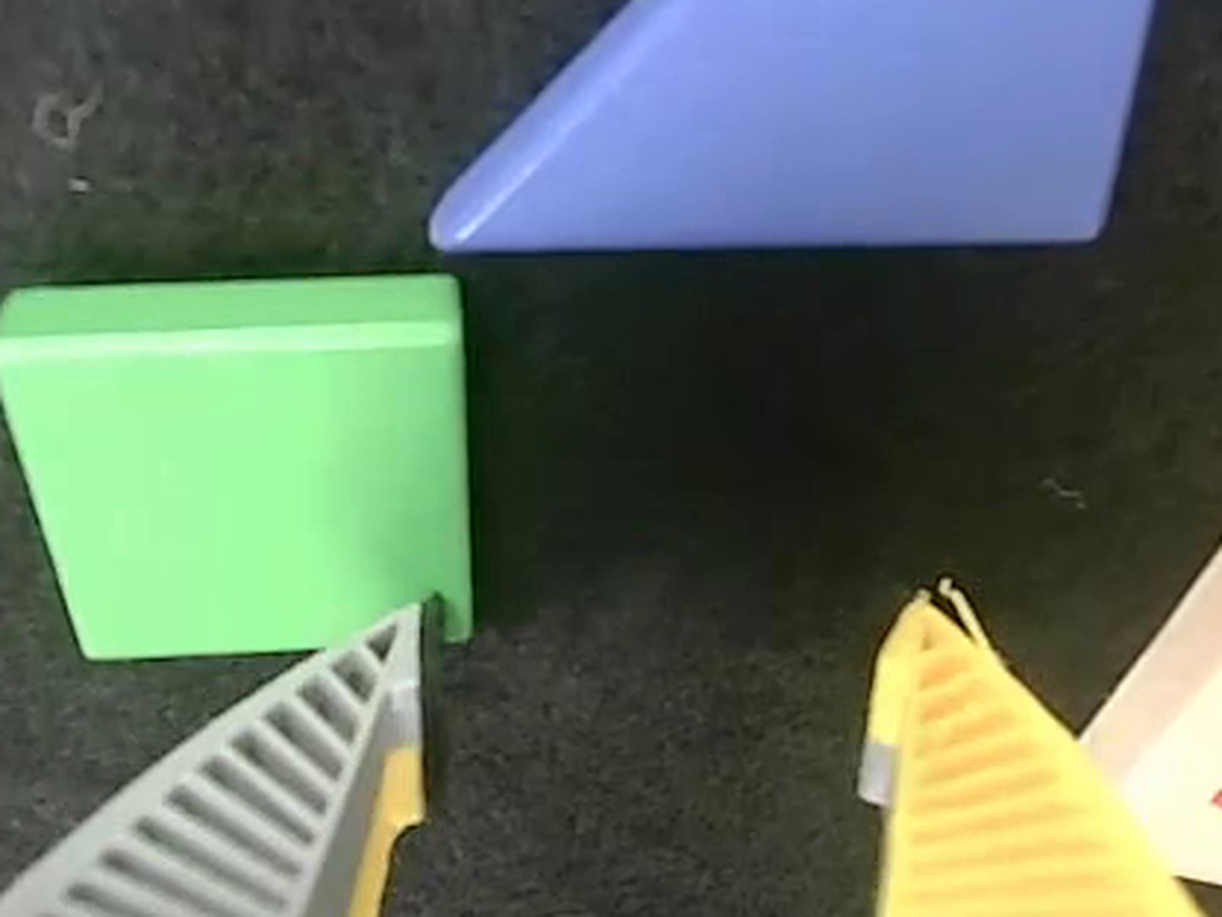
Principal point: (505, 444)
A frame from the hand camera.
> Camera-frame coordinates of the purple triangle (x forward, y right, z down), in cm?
(8.8, 2.5, -2.7)
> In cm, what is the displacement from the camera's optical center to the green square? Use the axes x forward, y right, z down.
(10.8, -2.2, 0.2)
